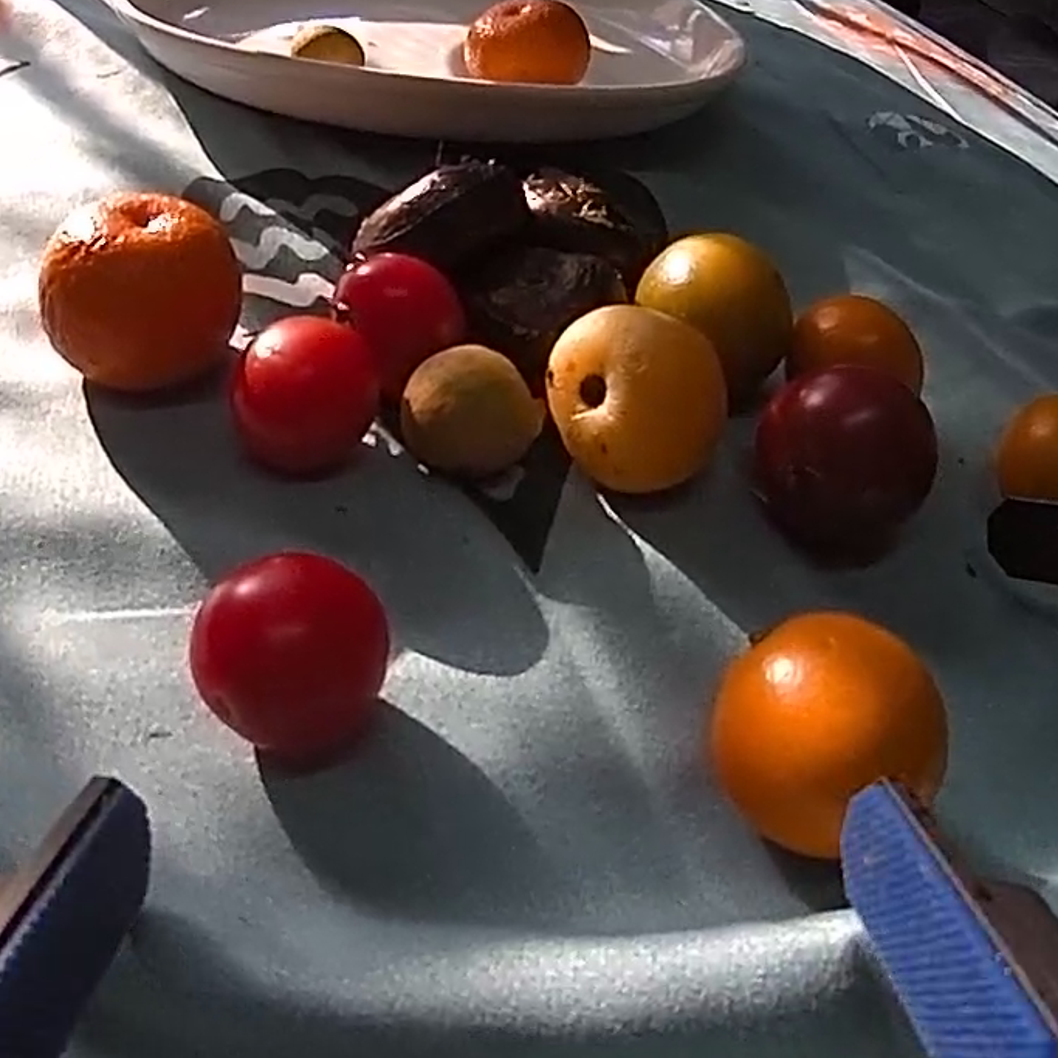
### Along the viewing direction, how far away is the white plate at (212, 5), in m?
0.355 metres

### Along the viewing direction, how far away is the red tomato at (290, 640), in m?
0.135 metres

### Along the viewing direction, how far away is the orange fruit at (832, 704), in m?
0.130 metres

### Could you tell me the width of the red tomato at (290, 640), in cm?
3.0 centimetres

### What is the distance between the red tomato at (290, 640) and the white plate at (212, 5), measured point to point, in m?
0.339 metres

